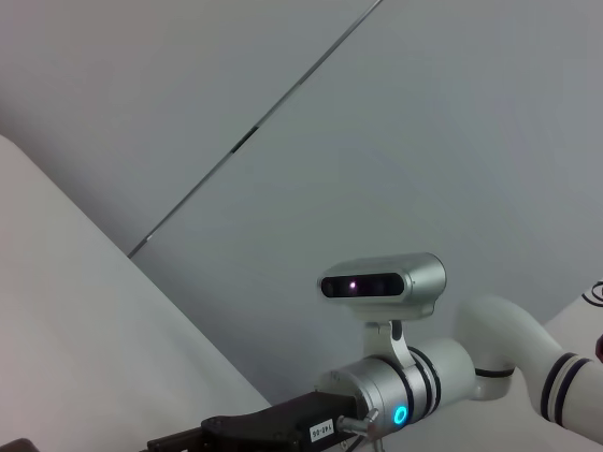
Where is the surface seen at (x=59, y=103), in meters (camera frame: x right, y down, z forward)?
(-0.280, -0.142, 0.759)

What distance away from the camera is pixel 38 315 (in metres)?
0.53

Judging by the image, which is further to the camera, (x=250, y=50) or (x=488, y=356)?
(x=250, y=50)

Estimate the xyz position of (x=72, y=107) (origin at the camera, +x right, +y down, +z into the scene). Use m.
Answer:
(-0.265, -0.137, 0.759)

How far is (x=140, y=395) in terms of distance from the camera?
0.56 meters

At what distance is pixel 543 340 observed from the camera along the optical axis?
22.19 inches

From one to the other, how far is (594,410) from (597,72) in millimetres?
366

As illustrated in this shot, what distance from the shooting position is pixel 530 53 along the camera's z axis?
0.70 meters

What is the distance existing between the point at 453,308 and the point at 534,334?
0.623 feet

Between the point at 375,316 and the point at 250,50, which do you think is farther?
the point at 250,50

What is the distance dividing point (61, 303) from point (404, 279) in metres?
0.30

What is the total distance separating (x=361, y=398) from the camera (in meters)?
0.47

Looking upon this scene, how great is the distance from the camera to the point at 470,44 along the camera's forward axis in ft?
2.31

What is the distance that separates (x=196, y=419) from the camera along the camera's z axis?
0.60 m

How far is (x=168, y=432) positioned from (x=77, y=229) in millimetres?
256

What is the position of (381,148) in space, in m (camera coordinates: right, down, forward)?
(0.088, -0.086, 0.734)

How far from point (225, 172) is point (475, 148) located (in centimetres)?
28.0

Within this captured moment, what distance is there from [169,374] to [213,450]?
204 mm

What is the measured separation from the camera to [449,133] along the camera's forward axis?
2.373 ft

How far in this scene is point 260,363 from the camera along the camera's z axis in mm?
794

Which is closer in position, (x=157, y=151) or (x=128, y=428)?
(x=128, y=428)
